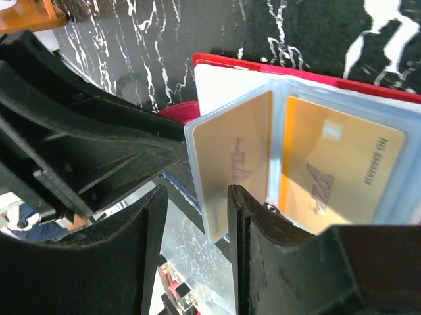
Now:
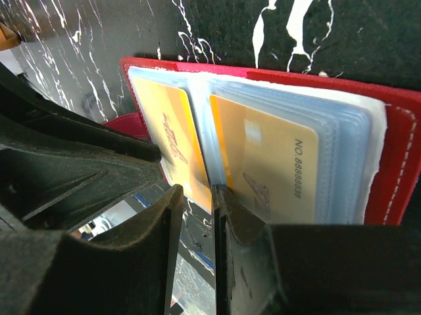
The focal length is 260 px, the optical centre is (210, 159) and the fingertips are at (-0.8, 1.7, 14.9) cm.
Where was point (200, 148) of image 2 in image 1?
[268, 141]
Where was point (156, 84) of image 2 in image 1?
[231, 80]
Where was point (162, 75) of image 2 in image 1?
[240, 72]
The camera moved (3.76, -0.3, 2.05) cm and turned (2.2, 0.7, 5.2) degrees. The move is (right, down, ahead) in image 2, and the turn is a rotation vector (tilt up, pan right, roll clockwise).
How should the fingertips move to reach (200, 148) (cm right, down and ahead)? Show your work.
In image 1: (268, 141)
Lens distortion: small
Without the rotation = (268, 141) rotated by (-2.2, -0.7, -5.2) degrees = (263, 146)
Disparity in x = 263 - 200 = 63 px
Pixels from centre = 263 - 210 = 53 px
Depth = (focal length * move right - pixels from centre * move ahead) / disparity = (260 * 3.76 - 53 * 2.05) / 63 = (977.6 - 108.65) / 63 = 868.95 / 63 = 13.8 cm
Right of the camera = (x - centre x) * depth / focal length = (200 - 210) * 13.8 / 260 = -0.5 cm
Down from the camera = (y - centre y) * depth / focal length = (148 - 159) * 13.8 / 260 = -0.6 cm
Offset = (right, down, depth) - fingertips = (-0.5, -0.6, 13.8) - (-0.8, 1.7, 14.9) = (0.3, -2.3, -1.1) cm
Would the fingertips close on that exact spot? no
